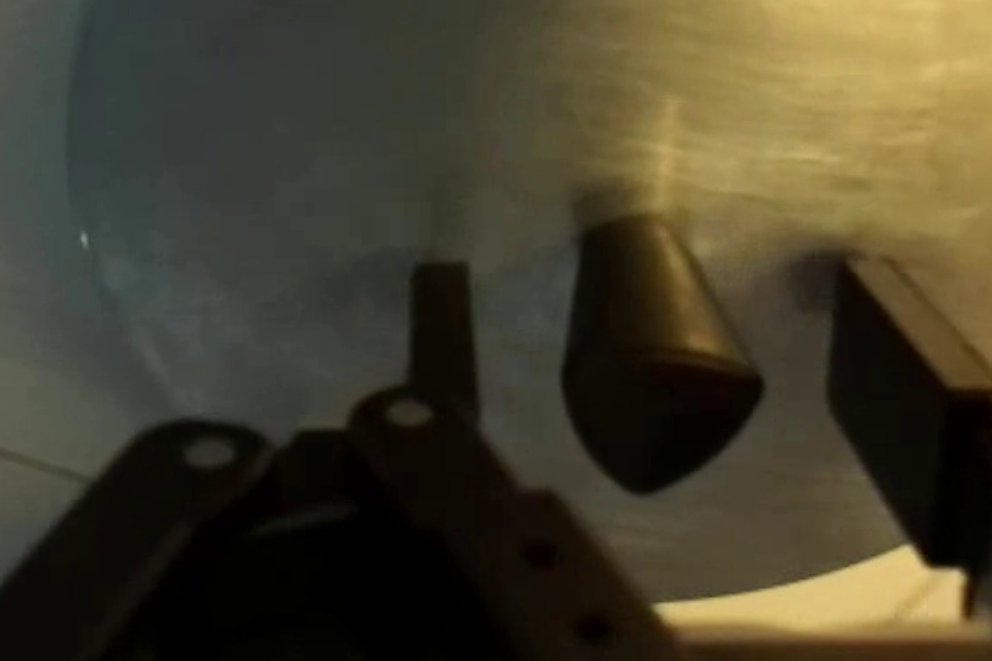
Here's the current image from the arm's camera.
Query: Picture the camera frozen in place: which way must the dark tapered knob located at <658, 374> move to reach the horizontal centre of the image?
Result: Left.
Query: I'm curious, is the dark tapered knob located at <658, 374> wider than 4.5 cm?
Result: No.
